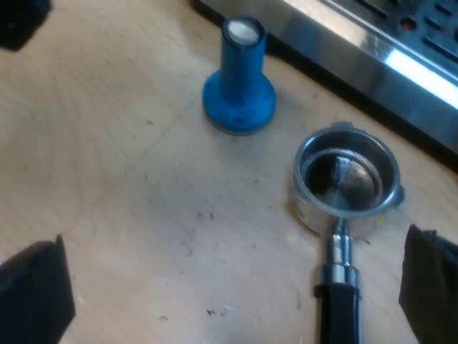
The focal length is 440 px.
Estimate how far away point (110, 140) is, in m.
0.286
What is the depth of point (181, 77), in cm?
31.2
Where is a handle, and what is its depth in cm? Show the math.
Pixel: (339, 297)
Edge pixels: (321, 314), (359, 313)
Apparent size = √((359 - 321)² + (314 - 313)²) = 38 px
True size ≈ 2.0 cm
Depth = focal length · true size / apparent size = 440 · 2.0 / 38 = 23.2 cm
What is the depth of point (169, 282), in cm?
25.0
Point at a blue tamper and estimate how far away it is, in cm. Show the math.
Pixel: (239, 94)
Edge pixels: (228, 19), (244, 133)
Apparent size = √((244 - 228)² + (133 - 19)²) = 115 px
True size ≈ 7.4 cm
Depth = focal length · true size / apparent size = 440 · 7.4 / 115 = 28.3 cm
